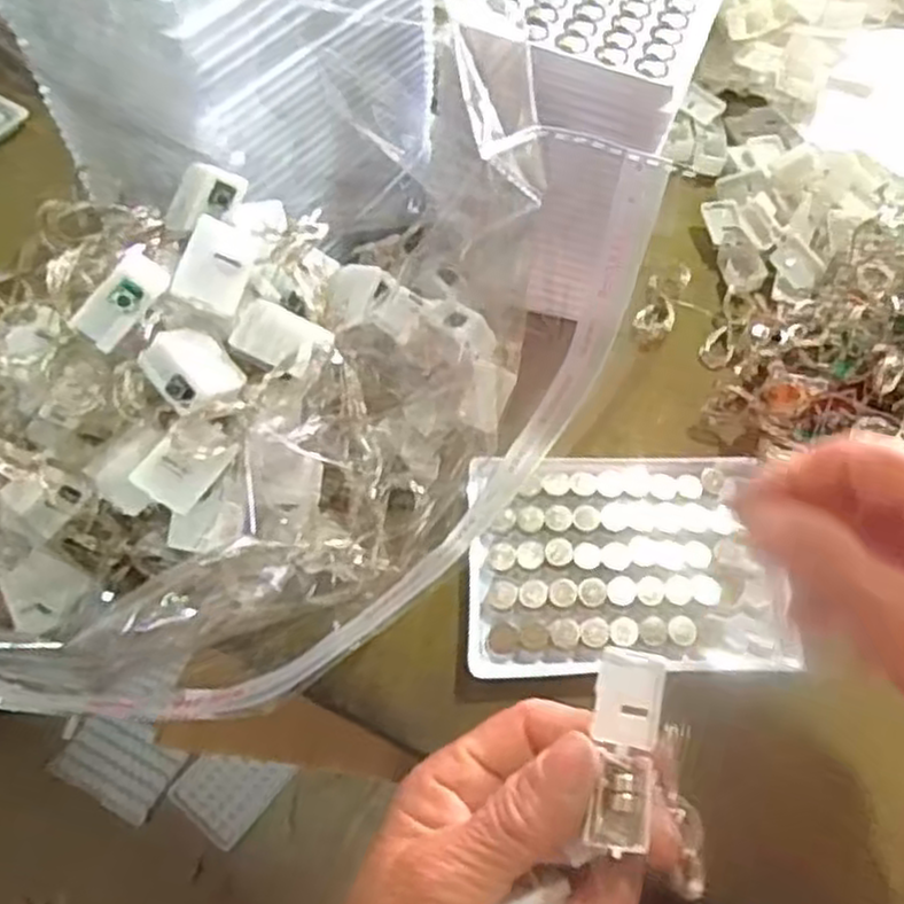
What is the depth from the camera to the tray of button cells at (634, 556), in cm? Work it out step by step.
Edges: (467, 598), (789, 589)
True size parallel to the image plane ~ 13.1 cm
Size in pixels = sqrt((789 - 467)**2 + (598 - 589)**2) = 322 px
Focal length ~ 850 px
Distance = focal length * true size / size in pixels = 850 * 13.1 / 322 = 34.6 cm
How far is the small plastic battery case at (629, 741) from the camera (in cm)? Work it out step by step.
Edges: (633, 651), (612, 858)
True size parallel to the image plane ~ 6.1 cm
Size in pixels = sqrt((633 - 612)**2 + (858 - 651)**2) = 208 px
Distance = focal length * true size / size in pixels = 850 * 6.1 / 208 = 24.9 cm
